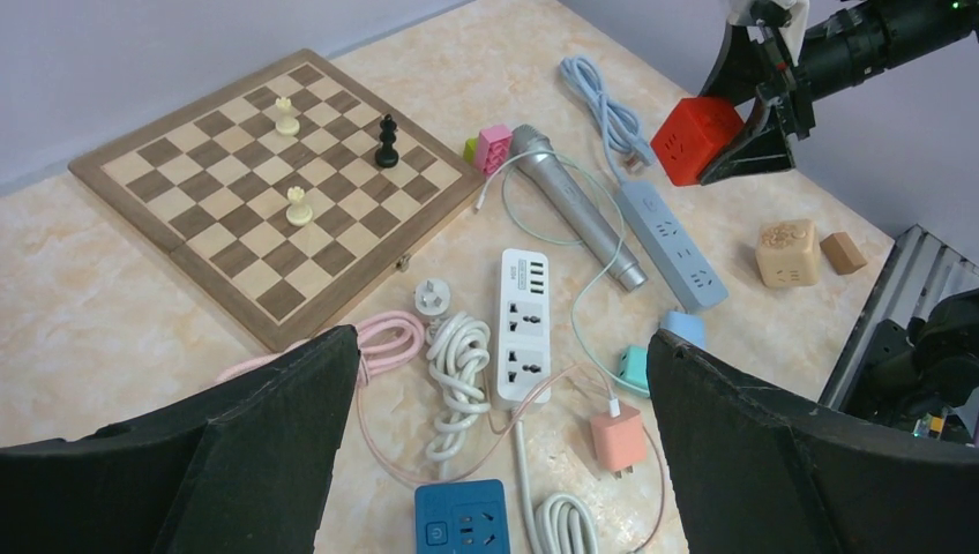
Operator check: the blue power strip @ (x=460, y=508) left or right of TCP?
left
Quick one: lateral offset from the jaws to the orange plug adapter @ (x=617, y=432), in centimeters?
10.2 centimeters right
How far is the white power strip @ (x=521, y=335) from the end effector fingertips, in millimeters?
318 millimeters
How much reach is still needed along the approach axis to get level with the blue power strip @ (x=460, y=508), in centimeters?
1.2 centimeters
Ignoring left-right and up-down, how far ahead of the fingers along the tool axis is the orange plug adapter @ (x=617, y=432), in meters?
0.092 meters
